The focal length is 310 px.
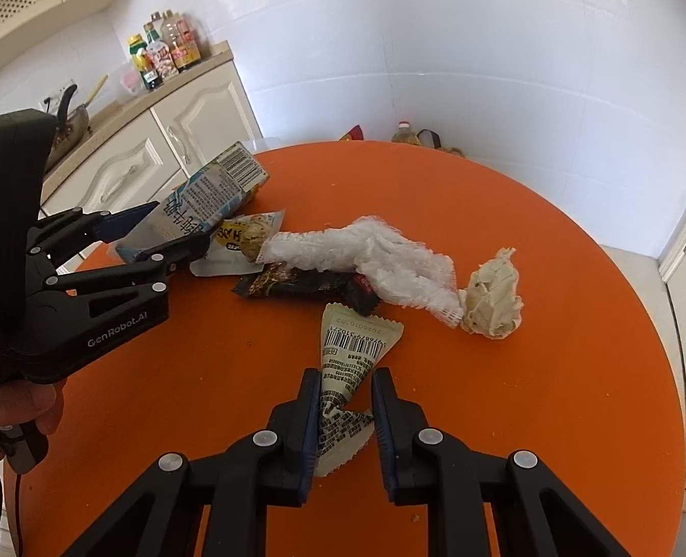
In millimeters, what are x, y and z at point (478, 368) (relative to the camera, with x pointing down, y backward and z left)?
(40, -127, -61)

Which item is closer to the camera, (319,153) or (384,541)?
(384,541)

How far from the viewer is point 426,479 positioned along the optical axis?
0.063m

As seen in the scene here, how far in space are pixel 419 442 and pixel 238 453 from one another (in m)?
0.047

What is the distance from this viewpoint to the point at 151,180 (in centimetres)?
73.0

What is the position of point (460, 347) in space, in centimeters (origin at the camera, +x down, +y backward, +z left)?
(3.2, -13.5, -5.4)

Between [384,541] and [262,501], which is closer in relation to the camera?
[262,501]

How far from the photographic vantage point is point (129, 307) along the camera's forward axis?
112 mm

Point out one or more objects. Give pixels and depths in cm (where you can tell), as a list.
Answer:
- round table (554, 247): 16.1 cm
- triangular wrapper (351, 364): 12.3 cm
- foam net (376, 262)

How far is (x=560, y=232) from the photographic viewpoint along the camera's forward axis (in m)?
0.167

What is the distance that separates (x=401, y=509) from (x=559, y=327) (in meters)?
0.114

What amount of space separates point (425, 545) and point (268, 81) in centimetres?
119.6

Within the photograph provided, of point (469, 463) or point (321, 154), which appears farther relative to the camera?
point (321, 154)

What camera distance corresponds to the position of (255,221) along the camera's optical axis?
205 mm

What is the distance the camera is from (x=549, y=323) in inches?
5.20

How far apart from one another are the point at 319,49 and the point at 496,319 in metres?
1.007

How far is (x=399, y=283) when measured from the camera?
0.428 feet

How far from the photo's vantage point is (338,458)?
105mm
